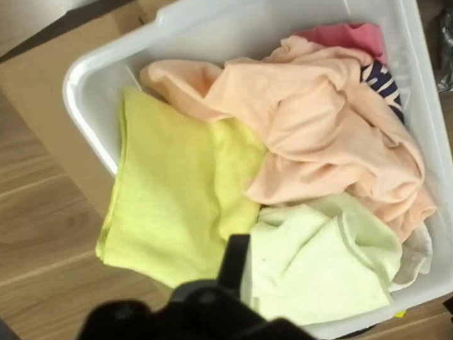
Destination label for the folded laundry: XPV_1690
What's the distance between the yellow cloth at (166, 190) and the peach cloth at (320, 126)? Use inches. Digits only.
6
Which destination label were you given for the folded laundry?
XPV_1690
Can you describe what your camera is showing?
A white plastic bin of crumpled cloths in yellow, peach, pale green and pink sits on a wood-look surface, with a dark gripper at the bottom edge.
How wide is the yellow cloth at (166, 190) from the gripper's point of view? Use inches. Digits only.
5
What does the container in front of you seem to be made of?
White plastic
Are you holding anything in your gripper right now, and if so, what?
Nothing that can be seen
